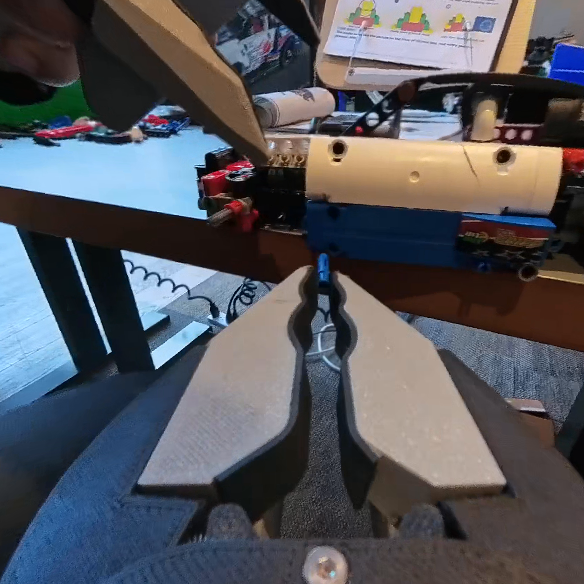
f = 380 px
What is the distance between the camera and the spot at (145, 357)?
1084 millimeters
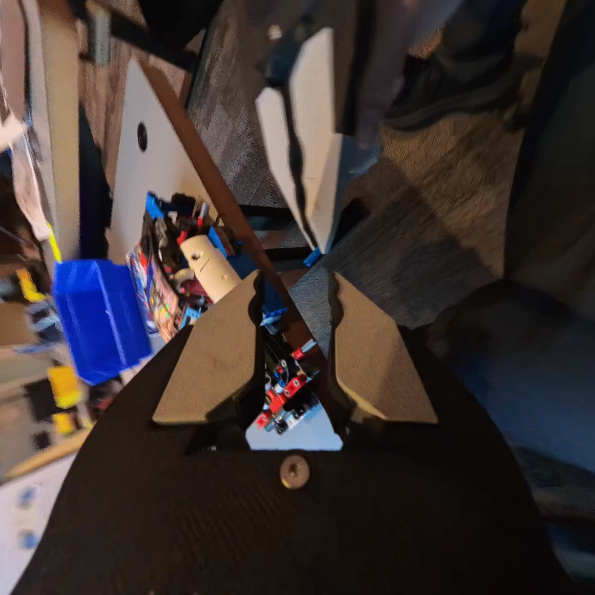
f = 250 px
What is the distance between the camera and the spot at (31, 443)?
4458 millimeters
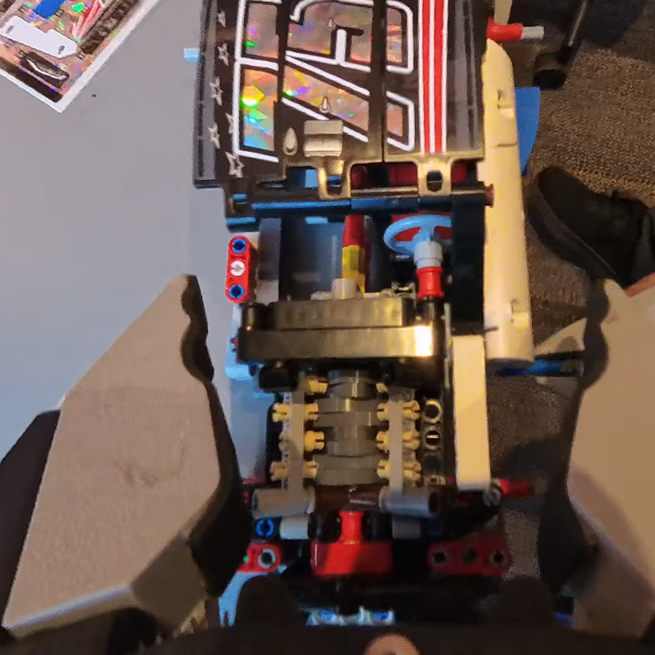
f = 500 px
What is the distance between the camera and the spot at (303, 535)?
141 millimeters
